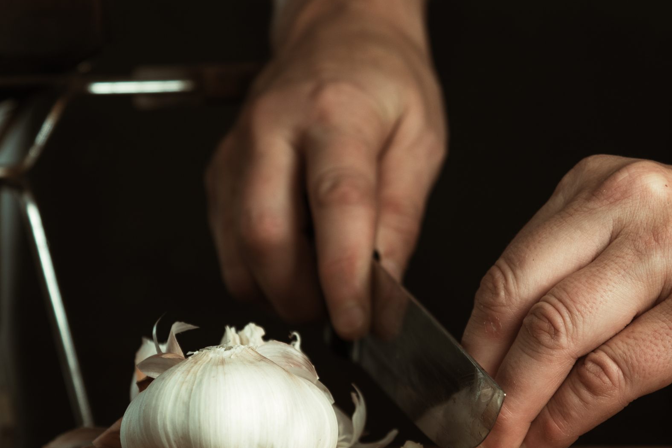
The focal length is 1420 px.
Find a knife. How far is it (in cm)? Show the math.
Pixel: (426, 369)
Opposite edges: (372, 266), (481, 441)
Apparent size = √((481 − 372)² + (441 − 266)²) = 206 px
Real size ≈ 6.6 cm
Depth = focal length × real size / apparent size = 1420 × 6.6 / 206 = 45.5 cm
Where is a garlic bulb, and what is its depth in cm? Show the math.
Pixel: (239, 417)
Opposite edges: (126, 412), (393, 433)
Apparent size = √((393 − 126)² + (433 − 412)²) = 268 px
Real size ≈ 7.4 cm
Depth = focal length × real size / apparent size = 1420 × 7.4 / 268 = 39.2 cm
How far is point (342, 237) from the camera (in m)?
0.519
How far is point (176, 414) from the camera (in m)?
0.385
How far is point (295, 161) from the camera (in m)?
0.563
